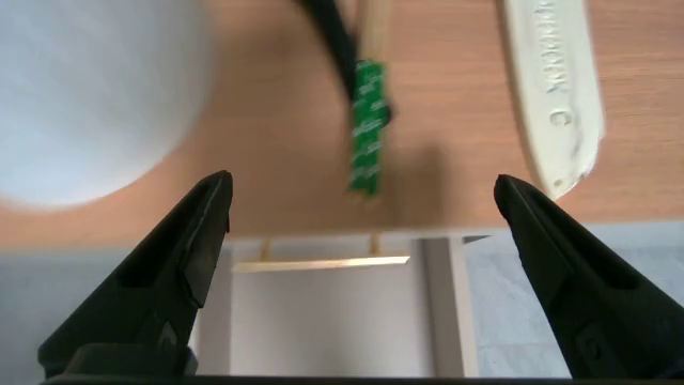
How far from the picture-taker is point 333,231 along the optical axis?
0.176 meters

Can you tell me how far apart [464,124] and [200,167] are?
0.465 feet

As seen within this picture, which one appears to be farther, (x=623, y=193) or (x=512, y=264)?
(x=512, y=264)

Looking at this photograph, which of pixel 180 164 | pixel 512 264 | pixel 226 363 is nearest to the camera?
pixel 180 164

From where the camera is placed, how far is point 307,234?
0.576 feet

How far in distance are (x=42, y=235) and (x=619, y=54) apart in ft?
1.079

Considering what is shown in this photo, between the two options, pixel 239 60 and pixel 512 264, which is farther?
pixel 512 264

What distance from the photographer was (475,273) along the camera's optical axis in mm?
874

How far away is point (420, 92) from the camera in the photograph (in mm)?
197

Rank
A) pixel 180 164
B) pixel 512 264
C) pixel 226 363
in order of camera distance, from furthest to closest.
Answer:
pixel 512 264 → pixel 226 363 → pixel 180 164

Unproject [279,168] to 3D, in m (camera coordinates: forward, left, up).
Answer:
(0.183, 0.032, 0.012)

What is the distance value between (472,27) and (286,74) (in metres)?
0.115

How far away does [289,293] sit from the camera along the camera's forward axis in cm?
55.4

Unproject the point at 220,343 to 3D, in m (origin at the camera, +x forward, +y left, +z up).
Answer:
(0.492, 0.170, -0.214)

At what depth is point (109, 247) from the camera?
0.559 feet

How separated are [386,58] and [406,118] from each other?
0.131ft

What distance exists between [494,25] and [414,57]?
0.176 feet

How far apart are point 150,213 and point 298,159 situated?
7.8 centimetres

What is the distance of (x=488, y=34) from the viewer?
20.7 cm

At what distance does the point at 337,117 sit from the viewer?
0.622 feet

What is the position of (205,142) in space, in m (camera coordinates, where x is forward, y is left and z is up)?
(0.184, 0.071, 0.025)

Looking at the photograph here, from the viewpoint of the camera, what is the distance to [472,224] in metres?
0.178
